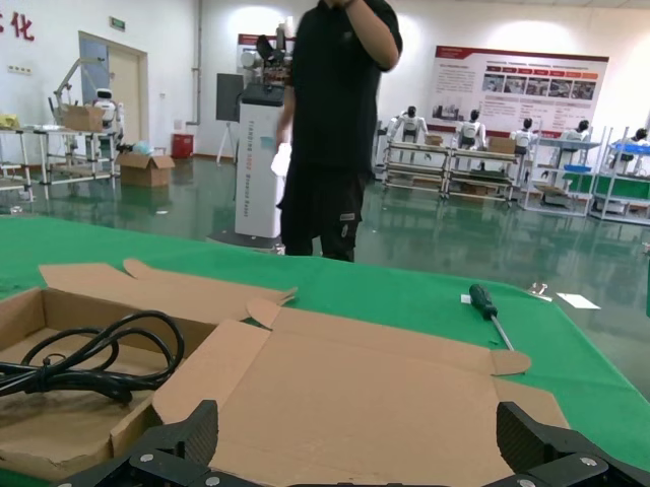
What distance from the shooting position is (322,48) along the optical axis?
1.232 metres

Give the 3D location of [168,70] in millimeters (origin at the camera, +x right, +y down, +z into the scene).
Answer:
(-2578, -2846, 6397)

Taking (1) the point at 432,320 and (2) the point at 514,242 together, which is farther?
(2) the point at 514,242

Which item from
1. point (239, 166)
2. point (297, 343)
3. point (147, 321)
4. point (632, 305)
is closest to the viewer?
point (297, 343)

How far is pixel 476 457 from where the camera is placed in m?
0.298

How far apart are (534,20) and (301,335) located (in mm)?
7153

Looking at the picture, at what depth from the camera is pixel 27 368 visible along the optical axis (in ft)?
1.139

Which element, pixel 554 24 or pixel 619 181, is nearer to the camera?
pixel 619 181

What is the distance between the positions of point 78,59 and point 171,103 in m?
1.589

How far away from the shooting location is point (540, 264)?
357.4cm

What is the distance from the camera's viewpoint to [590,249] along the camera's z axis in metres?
4.197

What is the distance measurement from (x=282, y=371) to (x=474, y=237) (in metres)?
4.105

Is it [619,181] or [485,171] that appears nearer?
[619,181]

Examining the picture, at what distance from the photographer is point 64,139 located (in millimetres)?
4892

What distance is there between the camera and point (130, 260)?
0.685m

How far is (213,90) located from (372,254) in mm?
4879

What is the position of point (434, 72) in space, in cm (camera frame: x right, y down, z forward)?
(167.8, -272.5, 621.2)

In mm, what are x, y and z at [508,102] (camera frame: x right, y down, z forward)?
(2815, -2225, 6140)

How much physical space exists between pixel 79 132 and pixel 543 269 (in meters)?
4.979

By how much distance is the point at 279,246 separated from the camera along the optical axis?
2.459 meters

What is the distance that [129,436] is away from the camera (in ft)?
0.916

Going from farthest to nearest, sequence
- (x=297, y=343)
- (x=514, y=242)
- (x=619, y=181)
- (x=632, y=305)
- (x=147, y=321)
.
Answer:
(x=619, y=181), (x=514, y=242), (x=632, y=305), (x=147, y=321), (x=297, y=343)

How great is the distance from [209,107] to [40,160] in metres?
3.069
